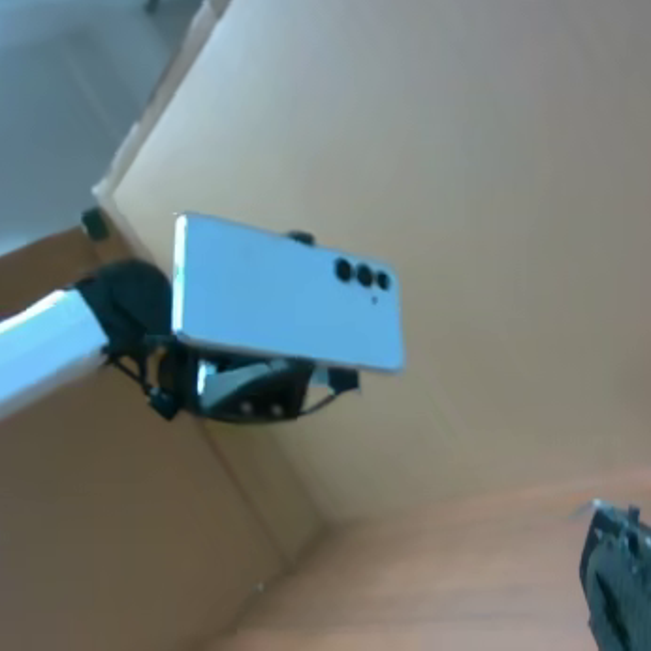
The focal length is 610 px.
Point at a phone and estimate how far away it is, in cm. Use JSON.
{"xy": [279, 296], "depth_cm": 32.8}
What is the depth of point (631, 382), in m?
0.652
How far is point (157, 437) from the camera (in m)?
1.070
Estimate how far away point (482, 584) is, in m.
0.684
